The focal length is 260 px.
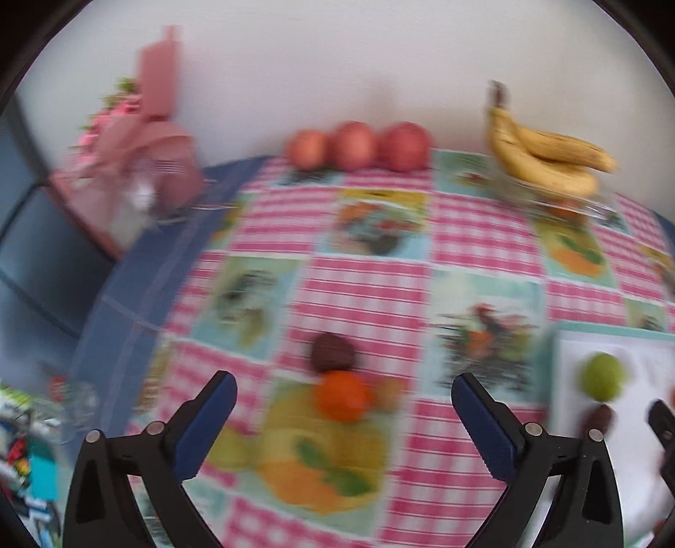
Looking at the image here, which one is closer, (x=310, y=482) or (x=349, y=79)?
(x=310, y=482)

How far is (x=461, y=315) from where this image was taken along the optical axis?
210mm

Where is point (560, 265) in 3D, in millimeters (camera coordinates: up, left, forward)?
(33, -233, 201)

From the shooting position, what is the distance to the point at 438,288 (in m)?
0.226

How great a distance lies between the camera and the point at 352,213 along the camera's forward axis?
0.969ft

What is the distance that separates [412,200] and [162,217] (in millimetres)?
448

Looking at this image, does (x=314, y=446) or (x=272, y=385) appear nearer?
(x=314, y=446)

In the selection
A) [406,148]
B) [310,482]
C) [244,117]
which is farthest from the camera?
[244,117]

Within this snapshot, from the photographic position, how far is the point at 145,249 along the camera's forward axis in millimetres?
388

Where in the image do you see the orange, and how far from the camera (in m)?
(343,395), 0.167 m

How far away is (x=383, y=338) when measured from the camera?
8.48 inches

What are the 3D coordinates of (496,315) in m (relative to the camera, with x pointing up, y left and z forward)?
(-0.016, -0.138, 0.202)

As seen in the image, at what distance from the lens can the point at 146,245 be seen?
1.299ft

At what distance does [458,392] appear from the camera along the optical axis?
10.0 cm

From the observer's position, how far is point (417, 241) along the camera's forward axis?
0.838 feet

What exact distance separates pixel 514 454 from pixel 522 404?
14.4 cm

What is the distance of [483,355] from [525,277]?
0.094m

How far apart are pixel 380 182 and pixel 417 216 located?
0.090 m
